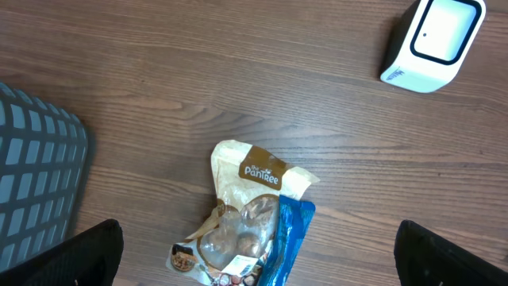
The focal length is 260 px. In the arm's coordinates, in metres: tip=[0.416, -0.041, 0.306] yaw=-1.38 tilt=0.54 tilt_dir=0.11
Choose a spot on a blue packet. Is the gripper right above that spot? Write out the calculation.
Blue packet: at (297, 210)
Where the gripper would land: (244, 184)
Error right in the image: about 0.077 m
Error up in the image: about -0.039 m
Image right, in the arm's axes = (cos(yaw), sin(yaw)) = (cos(-1.38), sin(-1.38)) = (0.190, -0.982)
Image up, in the arm's axes = (-sin(yaw), cos(yaw)) = (0.982, 0.190)
Move = error right * image right + error up * image up = 0.077 * (0.190, -0.982) + (-0.039) * (0.982, 0.190) = (-0.024, -0.083) m
New position = tip + move = (0.416, -0.041) + (-0.024, -0.083) = (0.392, -0.124) m
Length of the move = sqrt((-0.024)^2 + (-0.083)^2) = 0.086 m
Lined up (within 0.02 m)? 0.086 >= 0.02, so no
